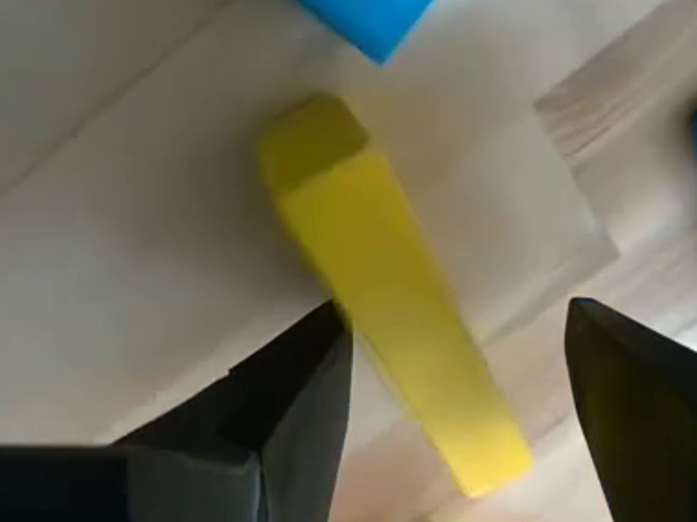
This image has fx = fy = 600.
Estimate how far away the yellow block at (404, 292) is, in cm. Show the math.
Actual span: about 1.6 cm
Endpoints: (348, 323), (442, 272)
Span in pixels = sqrt((442 - 348)^2 + (323 - 272)^2) = 107 px
Depth = focal length * actual span / span in pixels = 600 * 1.6 / 107 = 9.0 cm
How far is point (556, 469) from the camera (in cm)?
16.2
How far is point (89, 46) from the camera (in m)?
0.08
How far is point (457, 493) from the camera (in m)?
0.15
